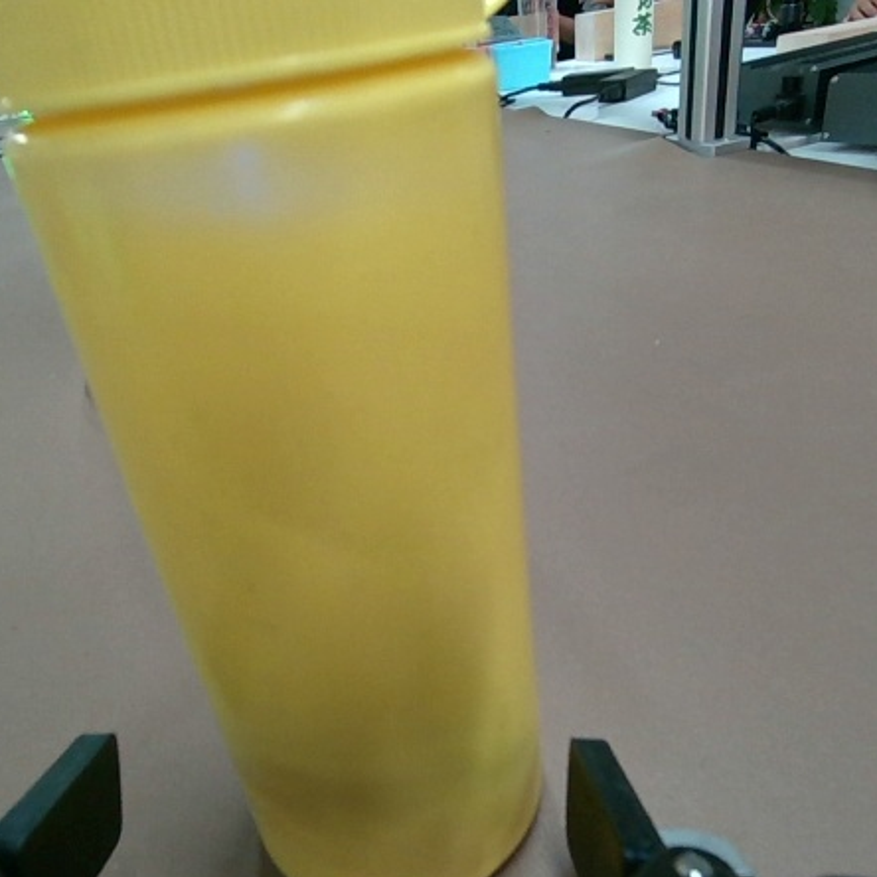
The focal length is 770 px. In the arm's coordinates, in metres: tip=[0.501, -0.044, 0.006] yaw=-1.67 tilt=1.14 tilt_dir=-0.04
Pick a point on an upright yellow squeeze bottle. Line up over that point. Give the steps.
Upright yellow squeeze bottle: at (299, 494)
Spot straight below the gripper: (361, 789)
Error right in the picture ≈ 0.010 m, ignoring height (the point only appears left of the landing spot because of the viewpoint)
Error up in the picture ≈ -0.027 m, ignoring height (the point only appears above the landing spot because of the viewpoint)
Picture right, in the arm's axes = (cos(yaw), sin(yaw)) = (cos(-1.67), sin(-1.67)) = (-0.099, -0.995)
Picture up, in the arm's axes = (-sin(yaw), cos(yaw)) = (0.995, -0.099)
Move = error right × picture right + error up × picture up = 0.010 × (-0.099, -0.995) + (-0.027) × (0.995, -0.099) = (-0.028, -0.007) m
Target = tip + move = (0.501, -0.044) + (-0.028, -0.007) = (0.473, -0.051) m
Distance to move = √((-0.028)² + (-0.007)²) = 0.029 m
Lined up to begin with (within 0.02 m)? 0.029 ≥ 0.02, so no
